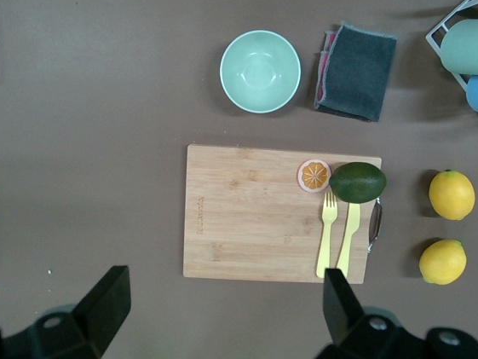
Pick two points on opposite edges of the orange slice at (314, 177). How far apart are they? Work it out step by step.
True size ~ 5.6 cm
Edge pixels: (314, 159), (314, 192)
Size in pixels = 192 - 159 = 33 px
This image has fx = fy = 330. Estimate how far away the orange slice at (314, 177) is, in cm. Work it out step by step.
Depth = focal length * true size / size in pixels = 330 * 5.6 / 33 = 56.0 cm
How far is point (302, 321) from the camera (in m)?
0.622
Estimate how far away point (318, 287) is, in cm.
61.1
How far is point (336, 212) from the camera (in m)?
0.572
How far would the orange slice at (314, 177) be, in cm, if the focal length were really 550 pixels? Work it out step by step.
Depth = focal length * true size / size in pixels = 550 * 5.6 / 33 = 93.3 cm
